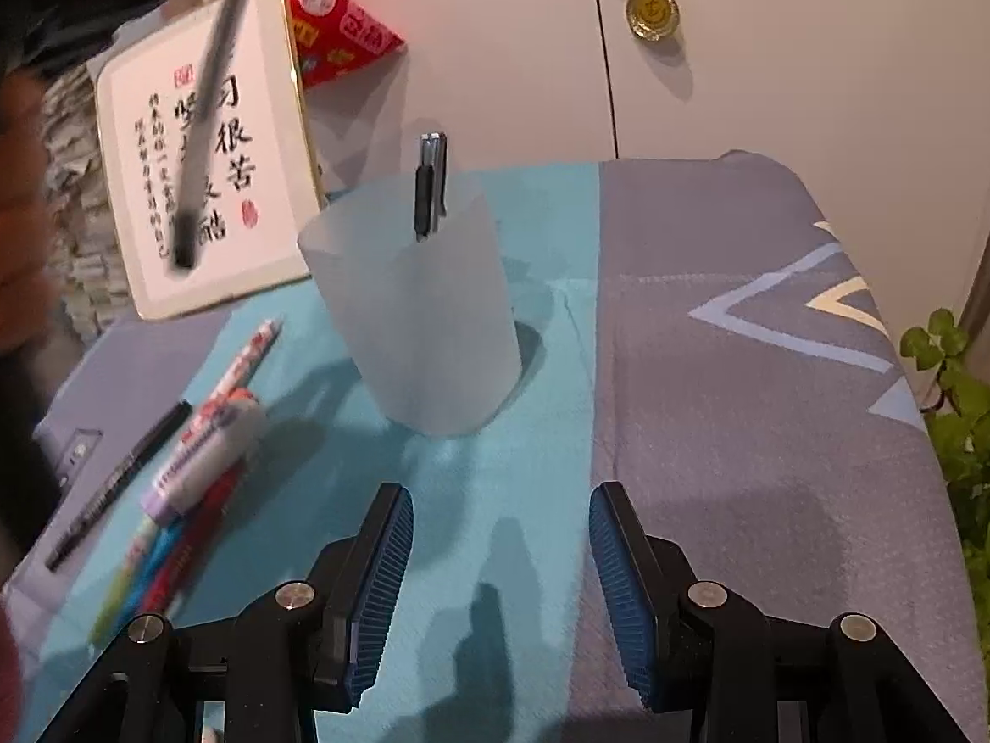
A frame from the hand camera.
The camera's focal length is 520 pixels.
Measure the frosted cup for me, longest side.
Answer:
116 mm
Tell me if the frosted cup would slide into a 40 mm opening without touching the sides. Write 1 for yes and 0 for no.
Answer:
0
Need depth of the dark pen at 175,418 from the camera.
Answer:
266 mm
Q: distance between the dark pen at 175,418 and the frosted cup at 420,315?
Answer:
193 mm
